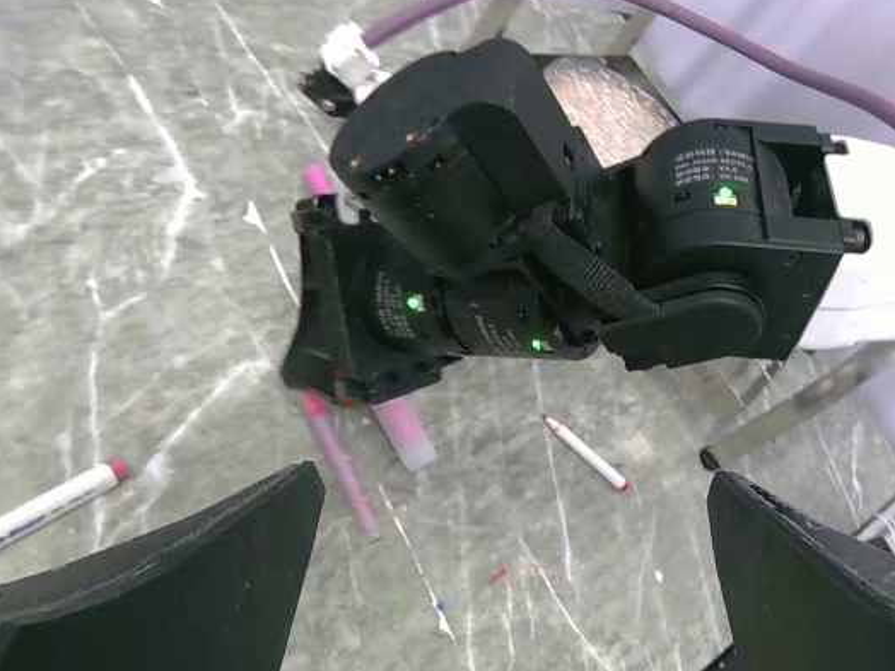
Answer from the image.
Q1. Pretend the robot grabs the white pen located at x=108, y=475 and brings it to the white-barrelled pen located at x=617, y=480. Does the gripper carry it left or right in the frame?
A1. right

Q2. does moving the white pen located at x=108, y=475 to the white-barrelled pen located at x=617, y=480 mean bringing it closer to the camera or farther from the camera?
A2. farther

